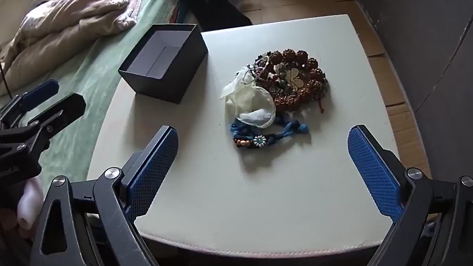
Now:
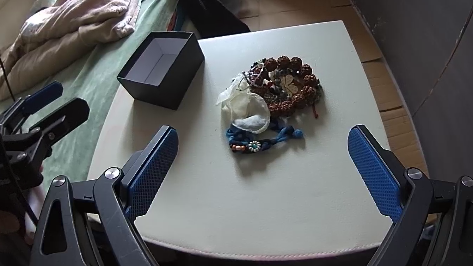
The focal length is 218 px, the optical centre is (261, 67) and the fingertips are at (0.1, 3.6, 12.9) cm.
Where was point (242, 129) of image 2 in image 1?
[247, 124]
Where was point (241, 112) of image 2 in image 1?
[245, 106]
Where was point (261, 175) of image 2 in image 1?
[266, 171]
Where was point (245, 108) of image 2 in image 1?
[250, 102]
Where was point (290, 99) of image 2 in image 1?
[296, 93]
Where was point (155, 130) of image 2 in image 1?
[155, 129]
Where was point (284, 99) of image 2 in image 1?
[290, 93]
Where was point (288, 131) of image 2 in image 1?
[294, 125]
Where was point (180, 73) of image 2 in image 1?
[183, 66]
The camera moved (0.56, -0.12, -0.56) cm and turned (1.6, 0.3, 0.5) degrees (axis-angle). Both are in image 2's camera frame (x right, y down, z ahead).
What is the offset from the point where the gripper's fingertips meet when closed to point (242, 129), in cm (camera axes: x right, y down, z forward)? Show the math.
Same point in image 1: (247, 124)
Lens distortion: small
Without the rotation = (247, 124) rotated by (-1.6, -0.3, -0.5) degrees = (246, 131)
Shift in x = 246 − 242 = 4 px, too small to triangulate
Estimated depth ≈ 24.9 cm
Right of the camera ≈ -2.2 cm
Down from the camera ≈ 7.4 cm
Offset = (right, down, depth) − fingertips = (-2.2, 7.4, 24.9) − (0.1, 3.6, 12.9) = (-2.3, 3.8, 12.0) cm
If I closed now, would that point be between the fingertips? no
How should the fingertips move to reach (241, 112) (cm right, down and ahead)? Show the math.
Same point in image 1: (245, 106)
Lens distortion: small
Without the rotation = (245, 106) rotated by (-1.6, -0.3, -0.5) degrees = (244, 112)
Shift in x = 244 − 241 = 3 px, too small to triangulate
Estimated depth ≈ 27.1 cm
Right of the camera ≈ -2.6 cm
Down from the camera ≈ 5.8 cm
Offset = (right, down, depth) − fingertips = (-2.6, 5.8, 27.1) − (0.1, 3.6, 12.9) = (-2.7, 2.2, 14.2) cm
If I closed now, would that point be between the fingertips? no
